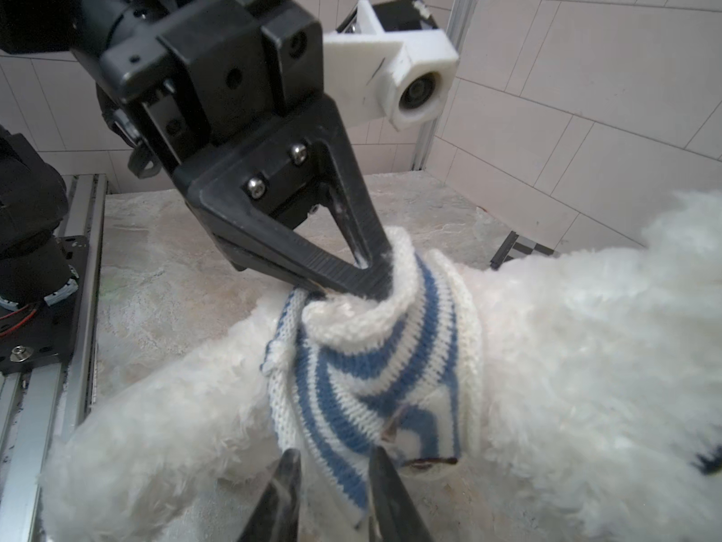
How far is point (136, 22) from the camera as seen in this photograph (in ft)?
0.380

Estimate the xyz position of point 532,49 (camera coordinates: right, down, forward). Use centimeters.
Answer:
(30.8, -37.7, 62.8)

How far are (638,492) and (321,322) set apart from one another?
10.3 centimetres

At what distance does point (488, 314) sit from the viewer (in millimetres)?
119

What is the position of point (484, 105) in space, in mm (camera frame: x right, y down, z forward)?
(261, -331, 719)

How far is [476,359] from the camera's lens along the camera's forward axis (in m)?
0.108

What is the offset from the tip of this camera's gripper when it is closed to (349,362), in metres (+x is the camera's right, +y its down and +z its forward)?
(0.007, -0.027, 0.014)

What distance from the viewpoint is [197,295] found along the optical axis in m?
0.358

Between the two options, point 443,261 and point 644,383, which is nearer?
point 644,383

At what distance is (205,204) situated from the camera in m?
0.102

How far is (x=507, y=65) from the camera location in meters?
0.668

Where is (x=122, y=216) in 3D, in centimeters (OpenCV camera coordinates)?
(-38.1, -8.1, 45.1)

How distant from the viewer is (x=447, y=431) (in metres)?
0.112

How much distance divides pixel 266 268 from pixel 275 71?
0.069 meters

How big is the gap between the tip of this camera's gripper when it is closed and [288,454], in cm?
1.3

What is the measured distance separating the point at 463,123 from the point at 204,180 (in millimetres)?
779

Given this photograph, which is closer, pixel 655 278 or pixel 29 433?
pixel 655 278

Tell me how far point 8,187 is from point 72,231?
215mm

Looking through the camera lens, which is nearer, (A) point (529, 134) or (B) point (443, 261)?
(B) point (443, 261)

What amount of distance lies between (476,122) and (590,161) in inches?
9.82

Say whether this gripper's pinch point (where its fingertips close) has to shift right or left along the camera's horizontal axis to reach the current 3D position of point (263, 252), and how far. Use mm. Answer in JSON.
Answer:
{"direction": "left", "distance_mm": 26}

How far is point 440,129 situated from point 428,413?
2.712 ft

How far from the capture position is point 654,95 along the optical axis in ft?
1.660

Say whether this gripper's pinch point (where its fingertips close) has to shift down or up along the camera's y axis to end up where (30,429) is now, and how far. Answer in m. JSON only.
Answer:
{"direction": "down", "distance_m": 0.065}

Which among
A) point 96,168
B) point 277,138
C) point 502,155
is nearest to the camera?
point 277,138

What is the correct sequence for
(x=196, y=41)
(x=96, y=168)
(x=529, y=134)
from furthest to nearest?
(x=529, y=134)
(x=96, y=168)
(x=196, y=41)

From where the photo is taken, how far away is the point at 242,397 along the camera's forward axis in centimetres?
13.2
